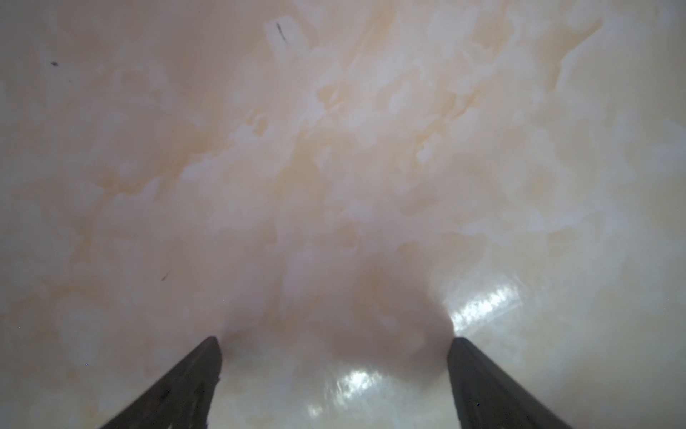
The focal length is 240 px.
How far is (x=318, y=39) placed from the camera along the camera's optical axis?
0.093 m

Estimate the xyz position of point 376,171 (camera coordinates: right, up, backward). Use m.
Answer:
(0.017, 0.016, -0.096)

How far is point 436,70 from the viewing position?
93mm

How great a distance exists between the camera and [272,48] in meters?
0.093

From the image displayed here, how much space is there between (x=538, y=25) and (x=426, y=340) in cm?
12.3

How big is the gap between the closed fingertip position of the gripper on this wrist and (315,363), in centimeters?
1.5

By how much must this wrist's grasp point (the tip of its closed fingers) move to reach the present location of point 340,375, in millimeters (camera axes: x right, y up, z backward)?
(4, -14, -9)

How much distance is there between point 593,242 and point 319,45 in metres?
0.131

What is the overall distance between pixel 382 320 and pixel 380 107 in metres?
0.081

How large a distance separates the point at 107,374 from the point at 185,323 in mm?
43

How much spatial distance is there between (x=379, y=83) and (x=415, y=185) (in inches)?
1.57

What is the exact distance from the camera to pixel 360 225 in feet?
0.322

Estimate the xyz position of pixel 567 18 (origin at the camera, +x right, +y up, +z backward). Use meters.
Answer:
(0.088, 0.069, -0.090)

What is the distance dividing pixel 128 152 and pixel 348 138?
0.090m

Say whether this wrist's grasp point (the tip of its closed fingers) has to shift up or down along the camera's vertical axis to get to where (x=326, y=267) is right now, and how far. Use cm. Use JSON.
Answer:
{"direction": "up", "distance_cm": 3.0}

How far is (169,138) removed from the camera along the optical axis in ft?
0.319

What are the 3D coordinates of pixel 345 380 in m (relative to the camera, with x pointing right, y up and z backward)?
(0.005, -0.067, -0.104)

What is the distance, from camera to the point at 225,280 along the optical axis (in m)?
0.101

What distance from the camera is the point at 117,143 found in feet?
0.321

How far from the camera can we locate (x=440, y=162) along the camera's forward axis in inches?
3.75

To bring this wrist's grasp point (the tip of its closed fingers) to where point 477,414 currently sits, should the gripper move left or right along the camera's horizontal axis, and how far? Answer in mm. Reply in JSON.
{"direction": "right", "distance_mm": 48}

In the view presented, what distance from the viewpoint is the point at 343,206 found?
0.098 m
